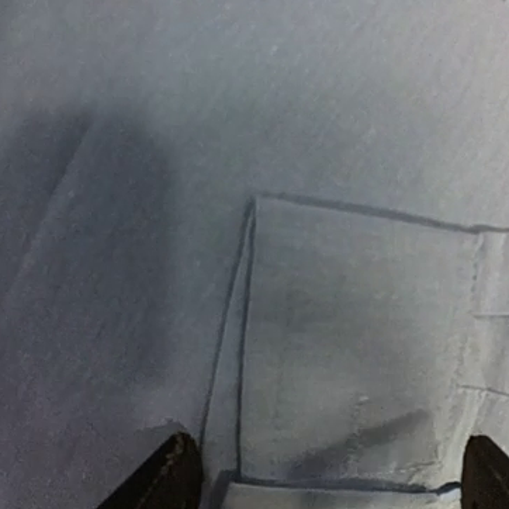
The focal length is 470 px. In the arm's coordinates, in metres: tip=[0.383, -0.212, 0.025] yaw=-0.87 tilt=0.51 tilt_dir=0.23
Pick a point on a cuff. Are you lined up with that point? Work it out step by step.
Cuff: pixel (370, 343)
Going straight down, the gripper lands at: (320, 443)
Gap right in the picture ≈ 0.011 m
Gap up in the picture ≈ 0.024 m
Picture right, in the arm's axes = (cos(yaw), sin(yaw)) = (cos(-0.87), sin(-0.87)) = (0.645, -0.764)
Picture up, in the arm's axes = (-sin(yaw), cos(yaw)) = (0.764, 0.645)
Move = gap right * picture right + gap up * picture up = 0.011 * (0.645, -0.764) + 0.024 * (0.764, 0.645) = (0.025, 0.007) m
Goal = tip + move = (0.383, -0.212) + (0.025, 0.007) = (0.408, -0.205) m
Length of the move = sqrt(0.025^2 + 0.007^2) = 0.026 m
Lined up (within 0.02 m)? 0.026 >= 0.02, so no
